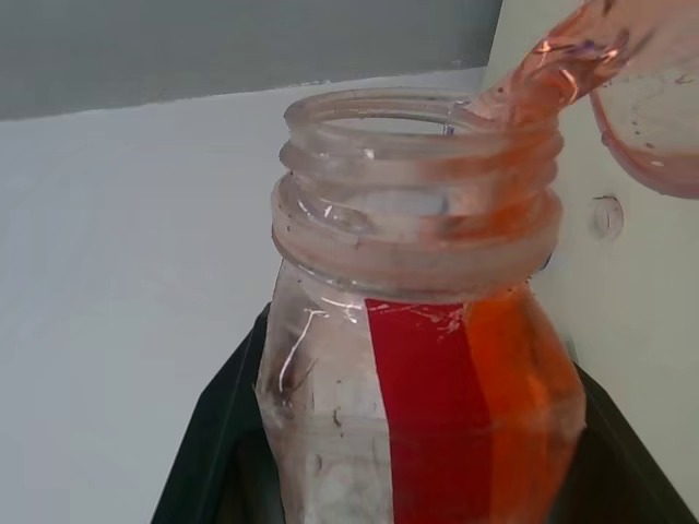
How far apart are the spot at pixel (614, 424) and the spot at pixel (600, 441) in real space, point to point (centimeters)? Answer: 0.5 centimeters
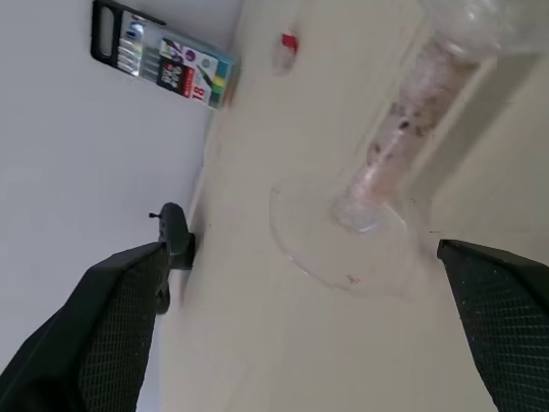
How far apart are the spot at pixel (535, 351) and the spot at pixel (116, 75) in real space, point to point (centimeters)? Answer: 60.2 centimeters
